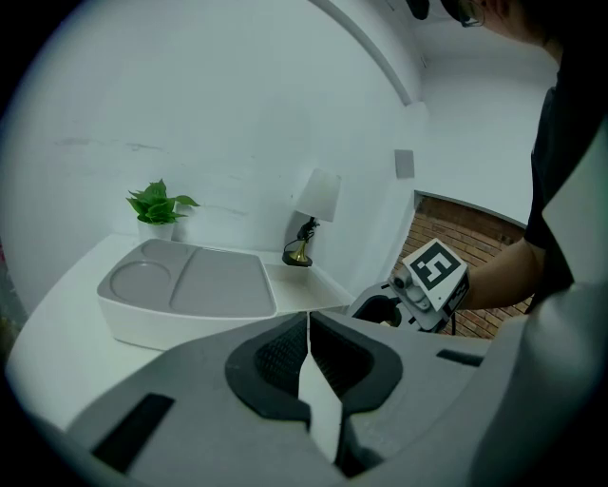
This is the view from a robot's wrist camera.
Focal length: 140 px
In camera coordinates, the surface at (370, 227) has a depth of 102.6 cm.
Taking depth into account, the surface at (430, 312) and the surface at (398, 264) are 120.3 cm apart.
In camera coordinates, the surface at (229, 302) has a depth of 17.4 cm.
